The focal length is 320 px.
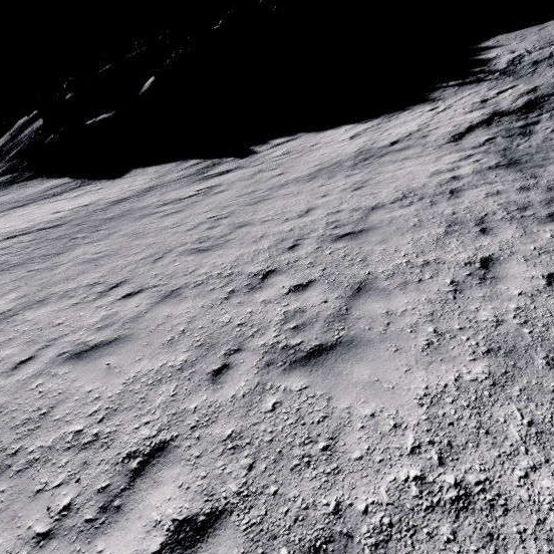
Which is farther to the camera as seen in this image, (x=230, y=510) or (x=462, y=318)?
(x=462, y=318)

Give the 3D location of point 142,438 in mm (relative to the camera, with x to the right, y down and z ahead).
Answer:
(-1624, 1954, 3866)

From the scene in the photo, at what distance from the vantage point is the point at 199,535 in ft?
9.03

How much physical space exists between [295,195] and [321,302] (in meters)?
7.60

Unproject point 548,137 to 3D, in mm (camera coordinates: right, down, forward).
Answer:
(9383, -4780, 10911)

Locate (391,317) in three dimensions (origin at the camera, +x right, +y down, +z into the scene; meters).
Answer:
(1.75, 0.62, 4.76)

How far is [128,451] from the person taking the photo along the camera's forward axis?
12.3ft

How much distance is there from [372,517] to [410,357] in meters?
1.96

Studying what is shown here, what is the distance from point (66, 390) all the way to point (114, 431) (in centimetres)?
153

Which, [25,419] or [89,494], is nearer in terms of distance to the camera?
[89,494]

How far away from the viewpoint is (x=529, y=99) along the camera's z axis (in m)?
15.0

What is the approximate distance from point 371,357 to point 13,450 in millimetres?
4782

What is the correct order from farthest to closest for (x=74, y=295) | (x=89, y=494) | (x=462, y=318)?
(x=74, y=295) → (x=462, y=318) → (x=89, y=494)

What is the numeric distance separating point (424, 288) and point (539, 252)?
7.12ft

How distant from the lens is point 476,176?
9446mm

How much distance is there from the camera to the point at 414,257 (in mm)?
6171

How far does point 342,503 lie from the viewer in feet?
8.83

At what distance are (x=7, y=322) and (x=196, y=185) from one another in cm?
1259

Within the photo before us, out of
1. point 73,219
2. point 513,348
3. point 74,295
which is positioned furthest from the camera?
point 73,219

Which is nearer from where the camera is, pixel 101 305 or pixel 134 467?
pixel 134 467

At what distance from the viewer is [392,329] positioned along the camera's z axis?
452cm

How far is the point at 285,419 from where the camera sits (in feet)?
11.9

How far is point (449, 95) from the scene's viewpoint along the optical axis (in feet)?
65.2
